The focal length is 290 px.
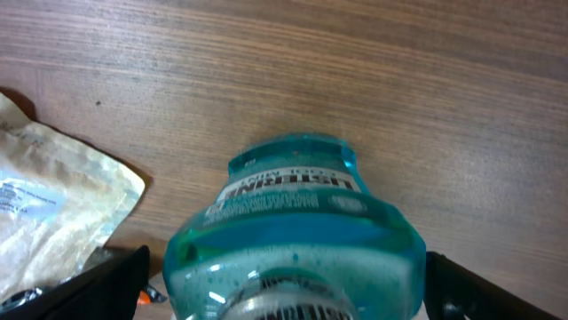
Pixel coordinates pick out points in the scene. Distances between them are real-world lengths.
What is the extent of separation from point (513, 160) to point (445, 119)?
0.187 ft

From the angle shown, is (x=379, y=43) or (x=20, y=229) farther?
(x=20, y=229)

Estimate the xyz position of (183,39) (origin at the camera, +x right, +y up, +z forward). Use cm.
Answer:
(-6.3, 7.7, 18.5)

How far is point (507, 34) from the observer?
176 mm

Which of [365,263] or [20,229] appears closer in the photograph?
[365,263]

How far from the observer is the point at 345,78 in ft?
0.613

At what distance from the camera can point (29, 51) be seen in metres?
0.191

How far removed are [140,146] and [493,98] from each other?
242mm

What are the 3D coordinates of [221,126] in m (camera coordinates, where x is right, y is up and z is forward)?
(-0.041, 0.022, 0.199)

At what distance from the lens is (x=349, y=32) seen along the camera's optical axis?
180 mm

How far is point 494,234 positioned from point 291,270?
0.691ft

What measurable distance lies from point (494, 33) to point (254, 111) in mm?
158

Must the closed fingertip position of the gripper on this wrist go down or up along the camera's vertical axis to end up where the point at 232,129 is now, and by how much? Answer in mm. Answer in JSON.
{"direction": "up", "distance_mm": 55}

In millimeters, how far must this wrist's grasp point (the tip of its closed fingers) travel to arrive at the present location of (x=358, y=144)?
124

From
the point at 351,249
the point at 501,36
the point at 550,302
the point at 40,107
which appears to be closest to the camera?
the point at 351,249

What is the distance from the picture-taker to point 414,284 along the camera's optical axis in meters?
0.077

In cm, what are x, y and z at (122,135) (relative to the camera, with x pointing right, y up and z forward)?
(-11.2, 1.7, 20.3)

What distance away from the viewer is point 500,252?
0.214m

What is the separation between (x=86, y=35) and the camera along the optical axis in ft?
0.614

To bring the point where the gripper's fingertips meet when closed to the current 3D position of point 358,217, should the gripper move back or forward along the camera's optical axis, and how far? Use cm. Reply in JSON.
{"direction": "back", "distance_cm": 1.7}

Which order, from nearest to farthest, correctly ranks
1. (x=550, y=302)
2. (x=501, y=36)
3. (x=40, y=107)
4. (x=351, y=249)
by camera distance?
(x=351, y=249)
(x=501, y=36)
(x=40, y=107)
(x=550, y=302)

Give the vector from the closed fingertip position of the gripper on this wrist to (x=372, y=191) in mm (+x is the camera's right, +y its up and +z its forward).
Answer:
(65, 12, 111)

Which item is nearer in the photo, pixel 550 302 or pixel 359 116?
pixel 359 116

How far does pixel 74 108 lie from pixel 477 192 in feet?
0.951

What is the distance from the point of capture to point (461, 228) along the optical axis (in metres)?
0.210

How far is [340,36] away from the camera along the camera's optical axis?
181mm

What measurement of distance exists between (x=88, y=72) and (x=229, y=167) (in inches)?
4.51
